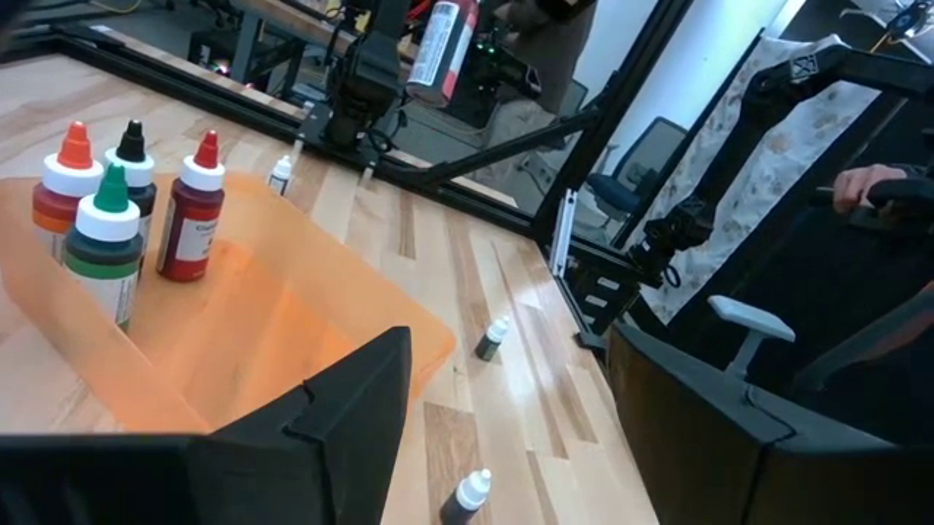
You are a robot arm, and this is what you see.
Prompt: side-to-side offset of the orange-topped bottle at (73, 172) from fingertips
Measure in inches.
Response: Left 9.4 inches.

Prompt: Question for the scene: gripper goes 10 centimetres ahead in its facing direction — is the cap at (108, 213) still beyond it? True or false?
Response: True.

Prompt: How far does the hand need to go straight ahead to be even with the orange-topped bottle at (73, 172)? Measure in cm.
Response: 17.5 centimetres.

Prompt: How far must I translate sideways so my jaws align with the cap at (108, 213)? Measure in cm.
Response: Left 20.9 centimetres.

